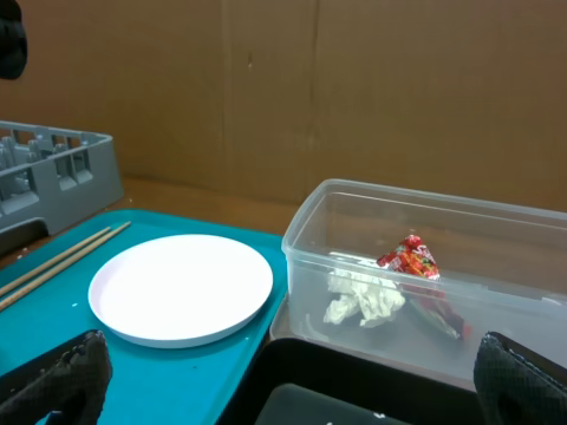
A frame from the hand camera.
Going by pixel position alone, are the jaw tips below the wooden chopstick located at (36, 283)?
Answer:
Yes.
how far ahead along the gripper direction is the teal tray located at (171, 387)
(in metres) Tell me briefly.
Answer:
0.145 meters from the fingertips.
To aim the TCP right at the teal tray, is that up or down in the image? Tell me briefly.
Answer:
Head down to aim at the teal tray.
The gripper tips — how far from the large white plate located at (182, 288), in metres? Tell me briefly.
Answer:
0.345 meters away.
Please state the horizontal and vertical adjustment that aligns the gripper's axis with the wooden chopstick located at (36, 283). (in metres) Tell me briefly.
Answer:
Shift 0.276 meters left and 0.170 meters down.
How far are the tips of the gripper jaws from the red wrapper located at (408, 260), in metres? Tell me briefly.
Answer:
I'd put it at 0.353 meters.
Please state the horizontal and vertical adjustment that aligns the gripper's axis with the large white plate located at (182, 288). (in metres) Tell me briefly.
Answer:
You'd move 0.119 meters left and 0.178 meters down.
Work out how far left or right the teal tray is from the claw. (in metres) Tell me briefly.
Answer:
Maybe 0.096 meters left.
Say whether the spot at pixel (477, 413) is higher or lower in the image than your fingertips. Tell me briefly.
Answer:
The spot at pixel (477, 413) is lower in the image.
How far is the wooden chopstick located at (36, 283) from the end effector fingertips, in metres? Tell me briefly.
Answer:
roughly 0.418 meters
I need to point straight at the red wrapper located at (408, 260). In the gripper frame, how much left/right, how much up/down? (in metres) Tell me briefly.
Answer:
Go 0.127 meters right and 0.154 meters down.
